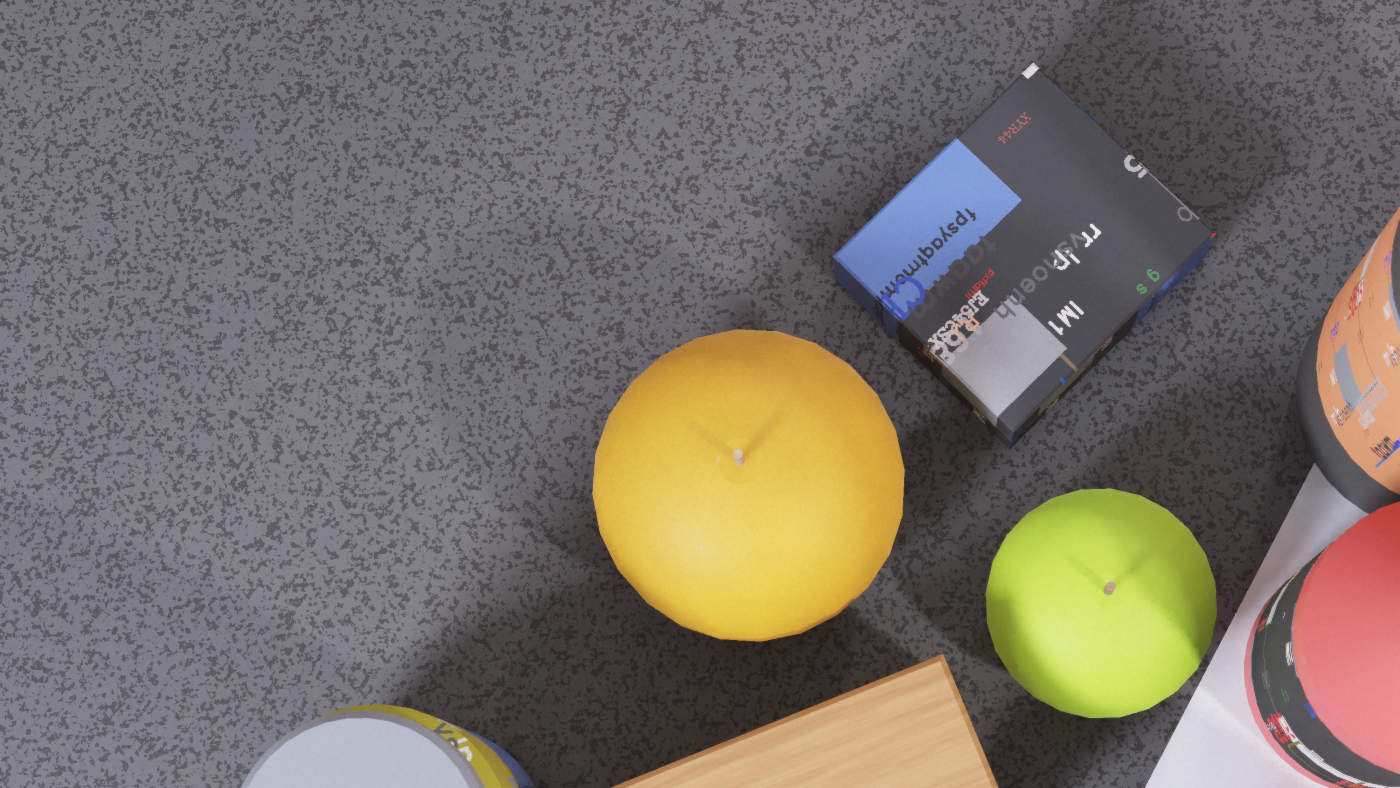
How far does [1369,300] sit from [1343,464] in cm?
9.8

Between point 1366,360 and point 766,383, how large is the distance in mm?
151

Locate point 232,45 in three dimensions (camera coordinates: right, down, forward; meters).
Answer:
(-0.140, -0.105, 0.791)

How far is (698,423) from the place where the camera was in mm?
680

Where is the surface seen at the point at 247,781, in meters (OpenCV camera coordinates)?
(-0.111, 0.095, 0.647)

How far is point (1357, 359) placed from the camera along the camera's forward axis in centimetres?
64.9

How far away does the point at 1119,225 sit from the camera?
72.9 cm

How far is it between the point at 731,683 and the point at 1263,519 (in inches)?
6.16

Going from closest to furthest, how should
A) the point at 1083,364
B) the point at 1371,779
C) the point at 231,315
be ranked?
the point at 1371,779 → the point at 1083,364 → the point at 231,315

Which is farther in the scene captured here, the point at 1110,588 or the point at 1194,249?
the point at 1194,249

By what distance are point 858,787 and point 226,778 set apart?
0.193 metres

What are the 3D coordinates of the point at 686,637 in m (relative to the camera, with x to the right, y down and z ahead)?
(-0.004, 0.069, 0.746)

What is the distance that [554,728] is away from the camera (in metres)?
0.744

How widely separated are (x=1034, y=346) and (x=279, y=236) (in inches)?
8.87

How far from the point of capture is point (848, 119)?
30.37 inches

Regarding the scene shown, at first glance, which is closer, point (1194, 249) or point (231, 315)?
point (1194, 249)

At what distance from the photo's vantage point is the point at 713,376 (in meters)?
0.687

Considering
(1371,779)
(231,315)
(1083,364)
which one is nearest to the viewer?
(1371,779)

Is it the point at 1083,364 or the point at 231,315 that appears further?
the point at 231,315

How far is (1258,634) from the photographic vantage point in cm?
70.9

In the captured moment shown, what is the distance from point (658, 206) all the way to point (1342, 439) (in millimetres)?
208

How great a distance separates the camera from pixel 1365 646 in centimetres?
60.6

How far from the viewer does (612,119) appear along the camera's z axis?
2.549 ft
